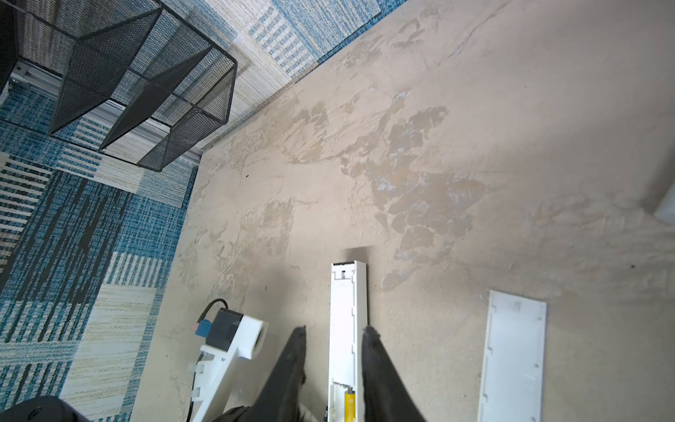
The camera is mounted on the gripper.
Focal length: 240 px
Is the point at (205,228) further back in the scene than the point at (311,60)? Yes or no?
yes

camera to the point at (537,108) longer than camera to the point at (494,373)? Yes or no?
yes

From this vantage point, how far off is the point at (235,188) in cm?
47.1 centimetres

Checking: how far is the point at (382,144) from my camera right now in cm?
26.6 centimetres

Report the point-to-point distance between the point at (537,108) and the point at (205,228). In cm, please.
55.3 centimetres

